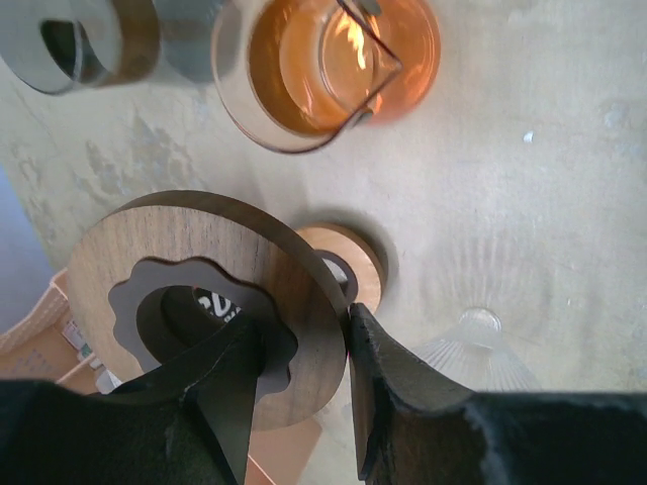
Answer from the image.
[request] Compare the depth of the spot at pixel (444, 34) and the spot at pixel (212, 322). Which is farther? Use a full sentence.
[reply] Depth comparison of the spot at pixel (444, 34) and the spot at pixel (212, 322): the farther is the spot at pixel (444, 34).
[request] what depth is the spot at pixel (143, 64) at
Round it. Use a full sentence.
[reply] The photo places the spot at pixel (143, 64) at a depth of 24 cm.
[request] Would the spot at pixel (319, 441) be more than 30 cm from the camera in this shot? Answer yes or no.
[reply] yes
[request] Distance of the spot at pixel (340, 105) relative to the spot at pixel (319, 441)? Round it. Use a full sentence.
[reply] Taking depth into account, the spot at pixel (319, 441) and the spot at pixel (340, 105) are 40 cm apart.
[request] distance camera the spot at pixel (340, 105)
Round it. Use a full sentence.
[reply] From the viewpoint of this photo, the spot at pixel (340, 105) is 28 cm away.
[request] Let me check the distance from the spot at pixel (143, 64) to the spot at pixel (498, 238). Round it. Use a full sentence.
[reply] The spot at pixel (498, 238) lies at a distance from the spot at pixel (143, 64) of about 27 cm.
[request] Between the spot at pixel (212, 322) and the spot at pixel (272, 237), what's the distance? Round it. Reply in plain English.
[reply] Straight-line distance, the spot at pixel (212, 322) to the spot at pixel (272, 237): 7 cm.
